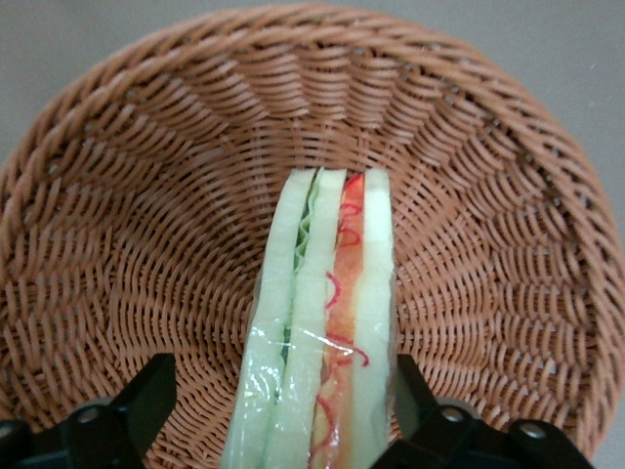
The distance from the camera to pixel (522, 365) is 198 mm.
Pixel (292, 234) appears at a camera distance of 157 mm.
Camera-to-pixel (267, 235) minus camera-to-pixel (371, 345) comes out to 75 mm.
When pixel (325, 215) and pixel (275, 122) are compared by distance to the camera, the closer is pixel (325, 215).
